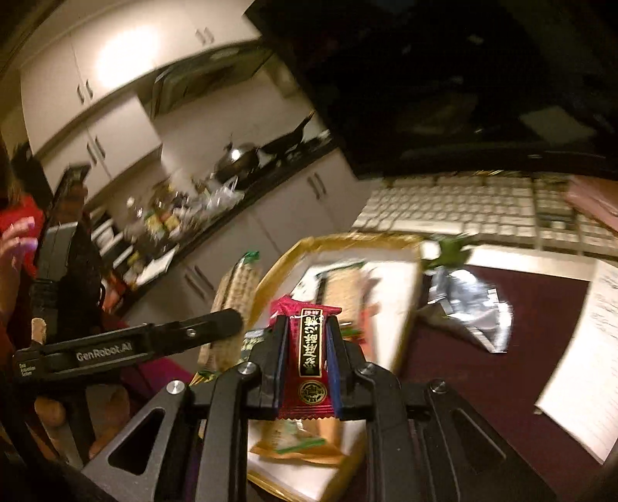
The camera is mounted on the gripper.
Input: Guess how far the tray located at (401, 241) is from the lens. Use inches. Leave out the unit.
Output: 10.5
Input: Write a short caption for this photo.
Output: Gripper holding a small snack at a desk near a kitchen
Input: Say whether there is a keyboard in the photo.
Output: Yes, there is.
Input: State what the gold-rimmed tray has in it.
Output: Wrapped snack packets are in the gold-rimmed tray.
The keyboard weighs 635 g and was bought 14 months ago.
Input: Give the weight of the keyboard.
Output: 635 g
